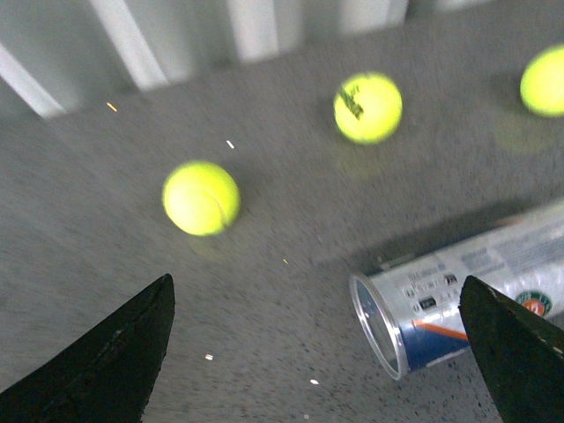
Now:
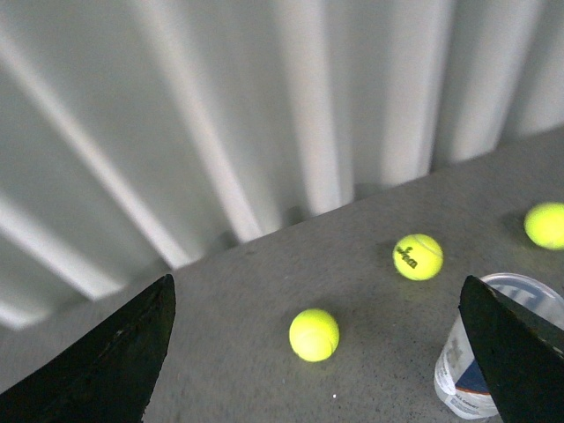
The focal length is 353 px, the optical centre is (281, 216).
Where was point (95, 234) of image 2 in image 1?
out of view
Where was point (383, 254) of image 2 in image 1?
[325, 111]
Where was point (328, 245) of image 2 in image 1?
[253, 97]
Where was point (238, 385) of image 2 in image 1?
[94, 263]
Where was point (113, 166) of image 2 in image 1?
out of view
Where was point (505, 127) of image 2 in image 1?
out of view
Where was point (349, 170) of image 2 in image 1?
out of view
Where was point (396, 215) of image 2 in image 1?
[350, 67]
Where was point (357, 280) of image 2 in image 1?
[283, 141]
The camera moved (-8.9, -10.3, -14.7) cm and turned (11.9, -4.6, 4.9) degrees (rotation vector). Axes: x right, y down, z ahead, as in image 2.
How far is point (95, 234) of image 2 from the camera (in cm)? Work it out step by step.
Same point in image 1: out of view, so can't triangulate
Estimated depth ≈ 51.4 cm
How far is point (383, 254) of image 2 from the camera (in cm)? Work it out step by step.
Same point in image 1: (325, 111)
Lens distortion: small
Without the rotation = (325, 111) rotated by (-11.9, 4.6, -4.9) degrees = (346, 182)
Shift in y = 182 − 254 = -72 px
Pixels from centre = 182 − 216 = -34 px
Depth = (focal length × move down − pixels from centre × move ahead) ÷ shift = (353 × (-10.3) − (-34) × (-14.7)) ÷ (-72) = (-3635.9 − 499.8) ÷ (-72) = -4135.7 ÷ (-72) = 57.4 cm
